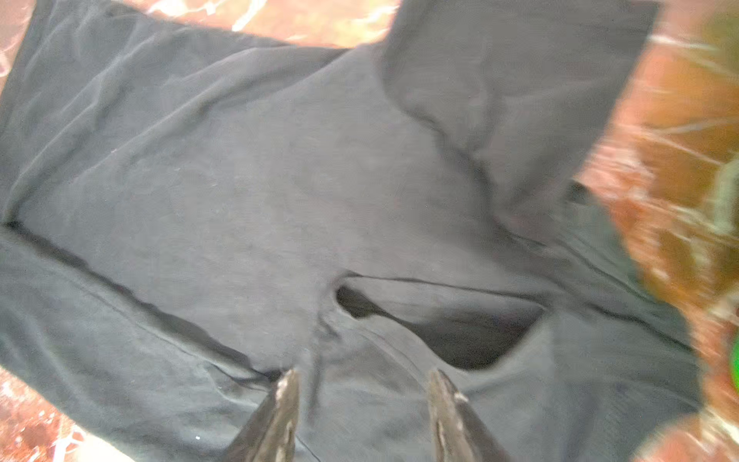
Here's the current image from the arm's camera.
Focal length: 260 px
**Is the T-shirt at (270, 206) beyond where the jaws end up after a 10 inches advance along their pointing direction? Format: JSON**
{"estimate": false}

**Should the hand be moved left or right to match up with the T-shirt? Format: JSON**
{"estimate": "left"}

